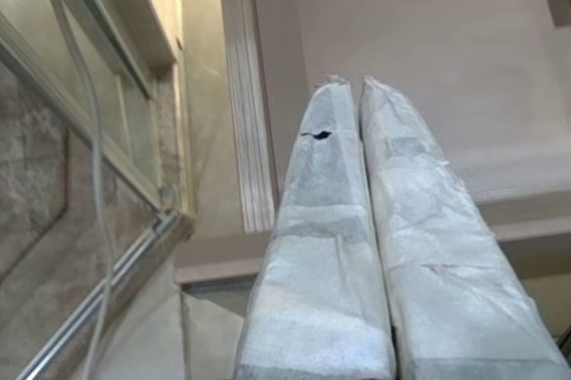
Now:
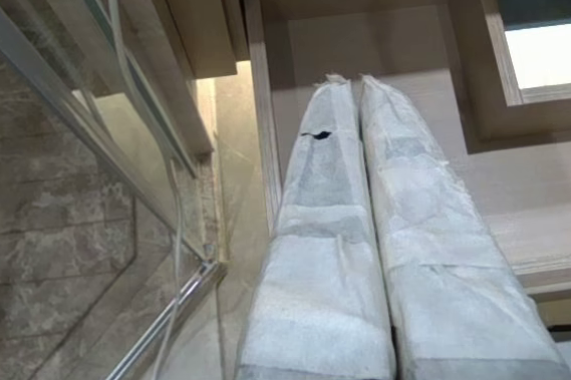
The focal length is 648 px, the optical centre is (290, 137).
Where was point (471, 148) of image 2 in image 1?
[559, 19]
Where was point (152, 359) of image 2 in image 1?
[82, 351]
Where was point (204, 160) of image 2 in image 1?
[162, 76]
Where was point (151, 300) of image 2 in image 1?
[83, 267]
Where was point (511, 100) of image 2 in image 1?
out of view
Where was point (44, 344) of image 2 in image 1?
out of view
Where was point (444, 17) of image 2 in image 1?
out of view
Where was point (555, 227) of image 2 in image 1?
out of view
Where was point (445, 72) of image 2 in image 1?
out of view
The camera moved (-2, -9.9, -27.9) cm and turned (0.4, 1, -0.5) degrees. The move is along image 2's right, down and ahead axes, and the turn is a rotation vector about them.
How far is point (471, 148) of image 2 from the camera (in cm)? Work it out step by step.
In image 1: (559, 19)
Lens distortion: small
Without the rotation = (559, 19) rotated by (-0.4, -1, 0.5) degrees = (547, 27)
Shift in y = 27 - 148 = -121 px
Pixels from centre = 27 - 137 = -110 px
Depth = (focal length * move down - pixels from centre * move ahead) / shift = (648 * (-9.9) - (-110) * (-27.9)) / (-121) = (-6415.2 - 3069) / (-121) = -9484.2 / (-121) = 78.4 cm
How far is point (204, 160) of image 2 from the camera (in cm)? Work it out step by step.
In image 1: (162, 76)
Lens distortion: small
Without the rotation = (162, 76) rotated by (-0.4, -1, 0.5) degrees = (151, 79)
Shift in y = 79 - 160 = -81 px
Pixels from centre = 79 - 137 = -58 px
Depth = (focal length * move down - pixels from centre * move ahead) / shift = (648 * (-9.9) - (-58) * (-27.9)) / (-81) = (-6415.2 - 1618.2) / (-81) = -8033.4 / (-81) = 99.2 cm
